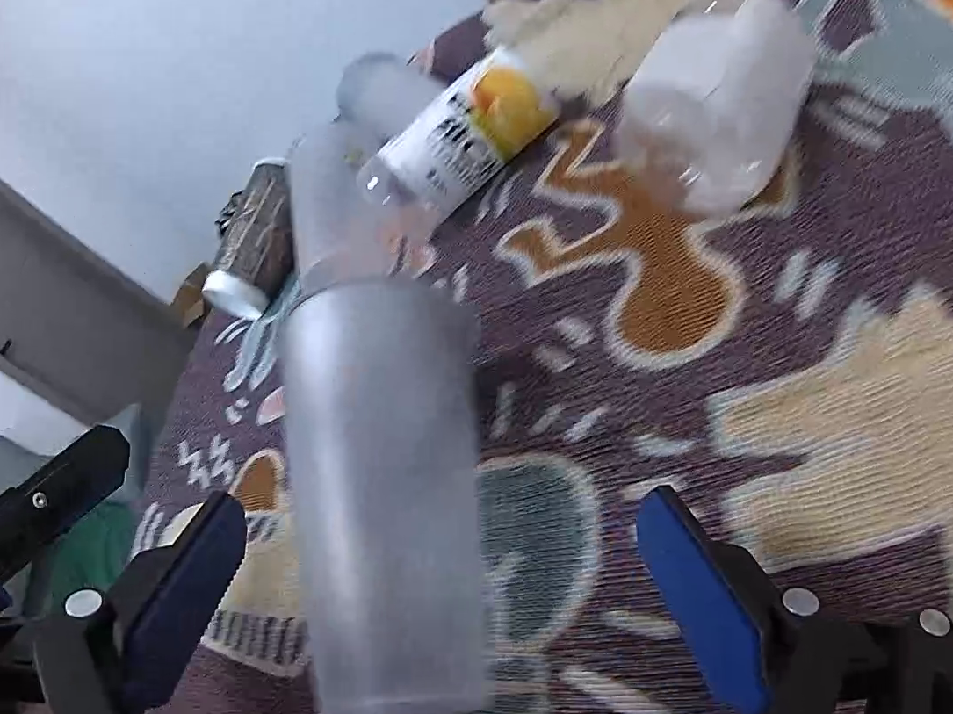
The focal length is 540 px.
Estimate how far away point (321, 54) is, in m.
1.69
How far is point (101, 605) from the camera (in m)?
0.07
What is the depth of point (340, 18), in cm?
157.9
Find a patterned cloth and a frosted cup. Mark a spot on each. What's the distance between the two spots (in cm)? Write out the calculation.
Patterned cloth: at (885, 376), depth ~ 12.4 cm
Frosted cup: at (378, 356), depth ~ 18.9 cm
Offset in the image plane ~ 15.9 cm
Depth offset = 18.9 - 12.4 = 6.5 cm
Total distance = sqrt(offset in the image plane**2 + depth offset**2) = sqrt(15.9**2 + 6.5**2) = 17.2 cm
